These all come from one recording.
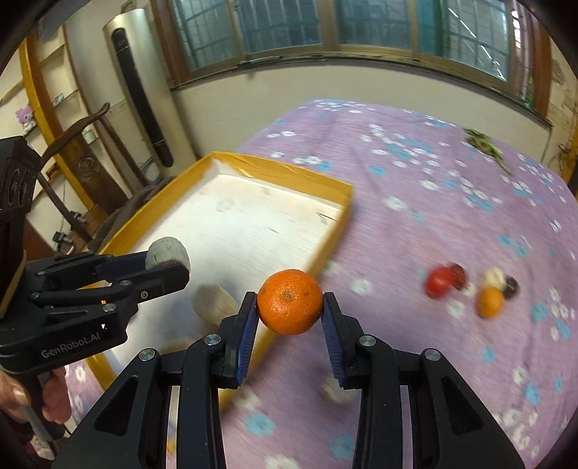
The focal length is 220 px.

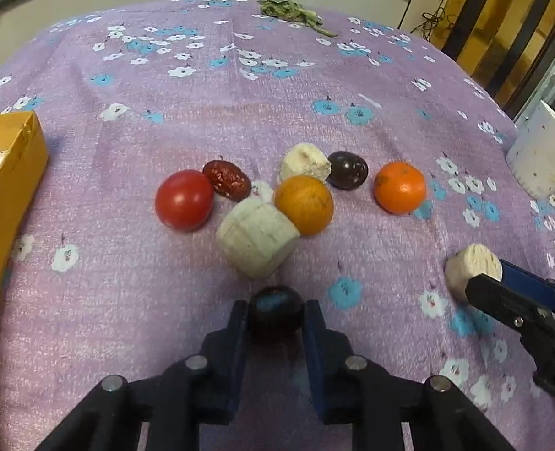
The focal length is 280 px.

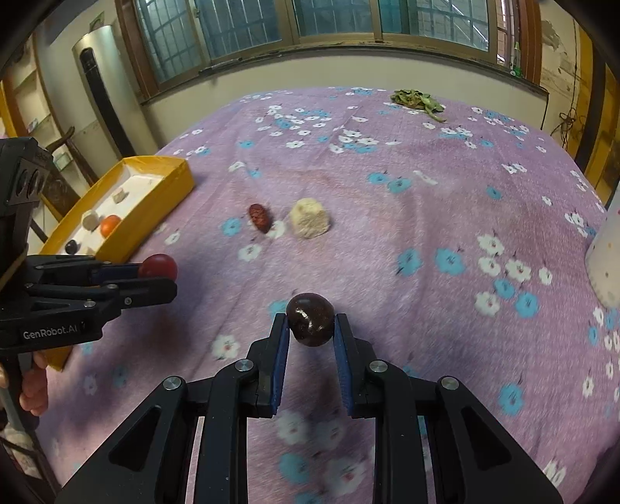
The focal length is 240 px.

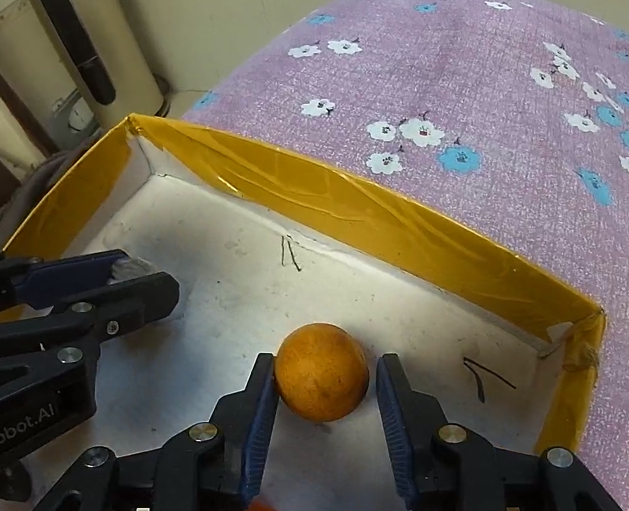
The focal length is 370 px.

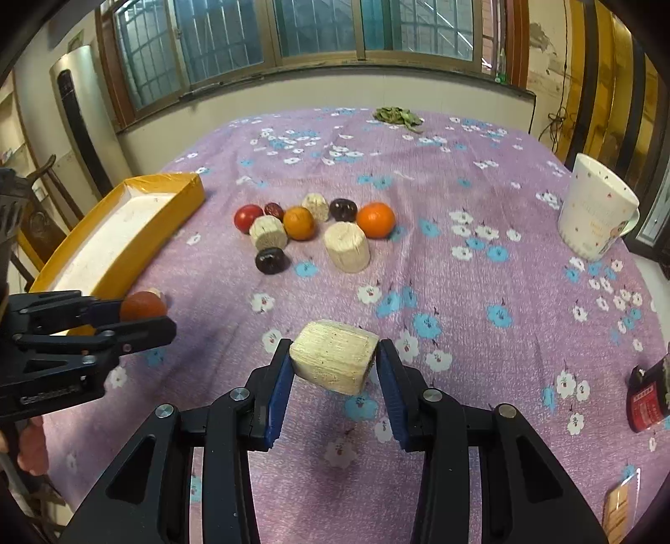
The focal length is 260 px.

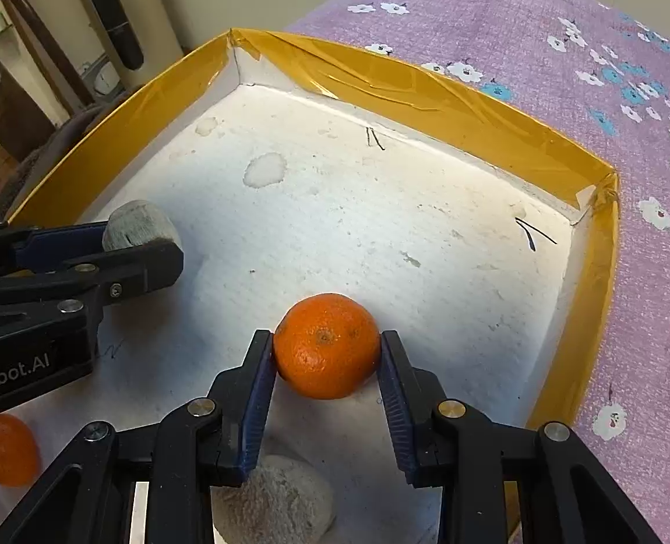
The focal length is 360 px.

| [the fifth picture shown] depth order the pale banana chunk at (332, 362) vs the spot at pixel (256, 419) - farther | the pale banana chunk at (332, 362) |
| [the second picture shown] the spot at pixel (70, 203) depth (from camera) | 13.9 cm |
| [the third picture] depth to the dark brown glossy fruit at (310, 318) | 11.1 cm |
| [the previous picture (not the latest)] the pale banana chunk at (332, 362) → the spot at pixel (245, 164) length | 40.0 cm |
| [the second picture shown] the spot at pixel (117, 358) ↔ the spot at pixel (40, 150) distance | 14.9 cm |
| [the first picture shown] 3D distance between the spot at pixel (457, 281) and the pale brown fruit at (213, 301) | 22.7 cm |
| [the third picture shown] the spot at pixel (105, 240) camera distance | 18.0 cm |
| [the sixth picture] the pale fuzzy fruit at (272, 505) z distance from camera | 8.5 cm |
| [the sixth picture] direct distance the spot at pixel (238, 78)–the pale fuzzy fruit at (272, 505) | 23.0 cm |
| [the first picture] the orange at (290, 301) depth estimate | 10.1 cm |
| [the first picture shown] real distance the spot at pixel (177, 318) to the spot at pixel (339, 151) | 34.5 cm |
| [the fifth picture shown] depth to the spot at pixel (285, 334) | 18.1 cm |
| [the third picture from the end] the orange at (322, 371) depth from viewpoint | 10.0 cm |
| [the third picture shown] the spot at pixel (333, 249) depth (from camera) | 17.8 cm |
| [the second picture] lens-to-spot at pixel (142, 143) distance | 17.0 cm |
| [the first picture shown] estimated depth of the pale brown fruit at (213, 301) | 17.5 cm |
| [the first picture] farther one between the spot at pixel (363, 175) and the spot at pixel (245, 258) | the spot at pixel (363, 175) |
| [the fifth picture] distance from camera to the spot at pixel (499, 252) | 21.3 cm |
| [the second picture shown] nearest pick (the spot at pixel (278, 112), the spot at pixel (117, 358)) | the spot at pixel (117, 358) |
